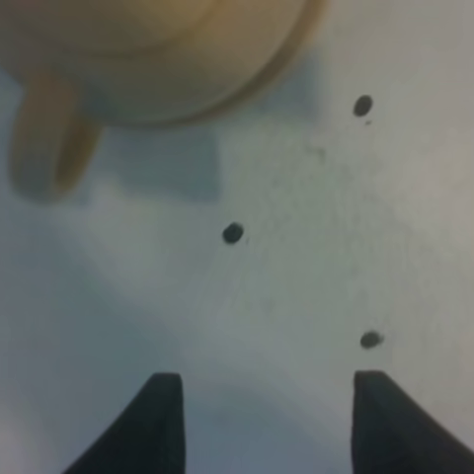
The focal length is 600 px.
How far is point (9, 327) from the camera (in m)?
0.222
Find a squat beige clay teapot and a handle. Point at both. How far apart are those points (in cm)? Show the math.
Squat beige clay teapot: at (95, 61), depth ≈ 12.9 cm
Handle: at (55, 140), depth ≈ 13.4 cm
Offset in the image plane ≈ 1.9 cm
Depth offset = 13.4 - 12.9 = 0.5 cm
Distance = √(offset in the image plane² + depth offset²) = √(1.9² + 0.5²) = 2.0 cm
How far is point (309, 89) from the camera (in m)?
0.191
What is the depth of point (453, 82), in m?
0.191
